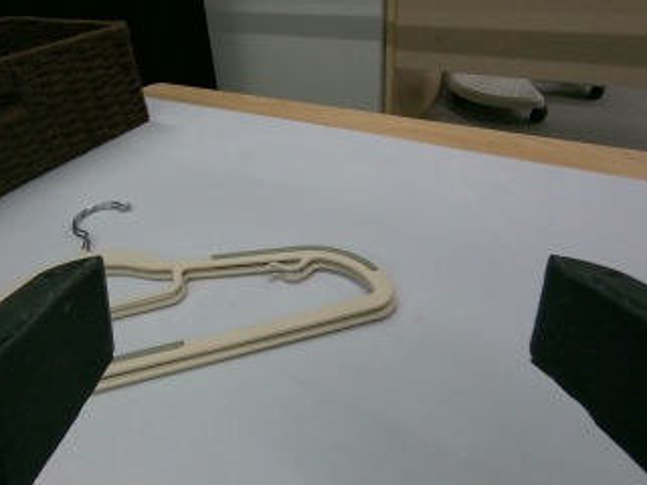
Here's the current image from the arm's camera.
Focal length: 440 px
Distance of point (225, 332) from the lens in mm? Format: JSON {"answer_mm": 268}
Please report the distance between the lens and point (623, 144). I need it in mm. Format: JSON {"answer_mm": 1621}
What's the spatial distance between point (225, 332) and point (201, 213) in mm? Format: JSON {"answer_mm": 144}
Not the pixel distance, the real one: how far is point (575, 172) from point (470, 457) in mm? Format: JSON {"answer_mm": 281}
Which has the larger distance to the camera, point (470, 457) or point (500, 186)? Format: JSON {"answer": "point (500, 186)"}
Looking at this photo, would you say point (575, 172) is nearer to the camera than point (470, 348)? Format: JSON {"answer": false}
